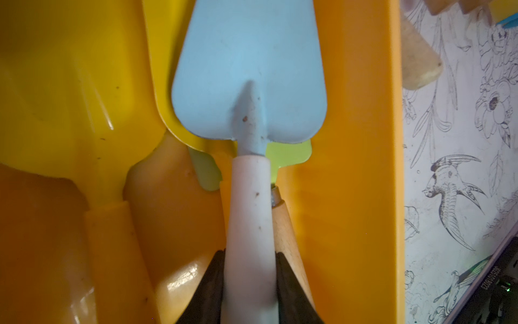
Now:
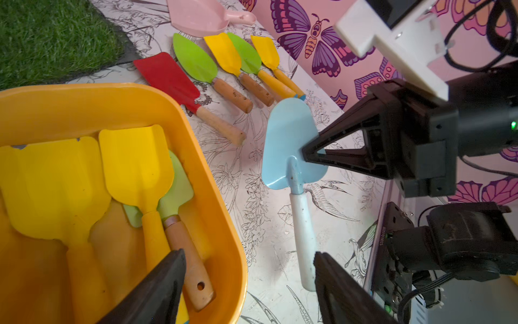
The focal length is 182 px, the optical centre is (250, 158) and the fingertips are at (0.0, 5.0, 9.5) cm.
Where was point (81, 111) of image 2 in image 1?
out of view
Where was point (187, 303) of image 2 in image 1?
out of view
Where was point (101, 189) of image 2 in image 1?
[146, 101]
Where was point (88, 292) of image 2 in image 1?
[120, 299]
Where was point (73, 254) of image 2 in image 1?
[97, 226]
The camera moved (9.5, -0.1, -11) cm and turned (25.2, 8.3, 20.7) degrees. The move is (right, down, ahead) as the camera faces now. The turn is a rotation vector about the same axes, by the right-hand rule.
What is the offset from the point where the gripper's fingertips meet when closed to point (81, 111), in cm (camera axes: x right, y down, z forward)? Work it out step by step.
In image 1: out of view, so can't triangulate
Depth ≈ 18.6 cm
Right of the camera ≈ -17.3 cm
Down from the camera ≈ -4.5 cm
Offset = (right, down, depth) − fingertips = (-17.3, -4.5, 18.6) − (0.0, 5.0, 9.5) = (-17.3, -9.5, 9.1) cm
Would the fingertips close on that exact spot? no
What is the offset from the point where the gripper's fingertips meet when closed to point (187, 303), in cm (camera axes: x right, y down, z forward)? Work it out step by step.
In image 1: out of view, so can't triangulate
Depth ≈ 16.8 cm
Right of the camera ≈ -5.8 cm
Down from the camera ≈ 12.6 cm
Offset = (right, down, depth) − fingertips = (-5.8, 12.6, 16.8) − (0.0, 5.0, 9.5) = (-5.8, 7.6, 7.3) cm
Would the fingertips close on that exact spot? no
